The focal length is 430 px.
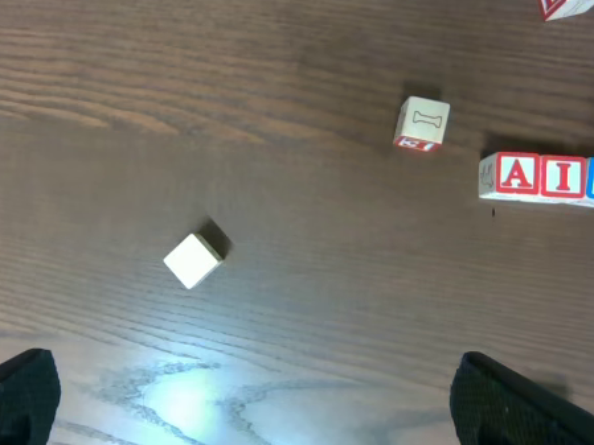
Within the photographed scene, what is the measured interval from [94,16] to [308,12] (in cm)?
18.5

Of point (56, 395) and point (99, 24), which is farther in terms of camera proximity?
point (99, 24)

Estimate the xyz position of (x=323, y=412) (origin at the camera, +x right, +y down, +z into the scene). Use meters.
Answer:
(0.020, 0.148, 0.337)

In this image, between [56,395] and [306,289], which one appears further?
[306,289]

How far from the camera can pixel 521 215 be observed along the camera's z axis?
0.346 m

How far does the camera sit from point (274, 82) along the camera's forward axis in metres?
0.352

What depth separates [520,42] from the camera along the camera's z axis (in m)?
0.354

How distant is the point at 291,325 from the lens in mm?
340

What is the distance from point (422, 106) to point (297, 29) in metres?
0.122

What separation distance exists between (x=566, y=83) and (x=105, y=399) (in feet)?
1.453

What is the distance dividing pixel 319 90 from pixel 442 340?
21.8 centimetres

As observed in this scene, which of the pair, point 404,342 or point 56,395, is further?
point 404,342

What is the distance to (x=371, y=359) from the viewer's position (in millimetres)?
339

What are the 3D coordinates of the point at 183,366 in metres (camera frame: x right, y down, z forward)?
(-0.092, 0.116, 0.338)

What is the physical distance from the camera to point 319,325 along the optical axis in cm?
34.1

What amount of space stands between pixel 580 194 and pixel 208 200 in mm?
269

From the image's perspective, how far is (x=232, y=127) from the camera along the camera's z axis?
13.74 inches

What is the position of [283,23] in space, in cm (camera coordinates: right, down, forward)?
(-1.2, -16.5, 35.5)

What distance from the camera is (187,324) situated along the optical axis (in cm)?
34.0

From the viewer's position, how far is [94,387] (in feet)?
1.103

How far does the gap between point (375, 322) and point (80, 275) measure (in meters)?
0.243
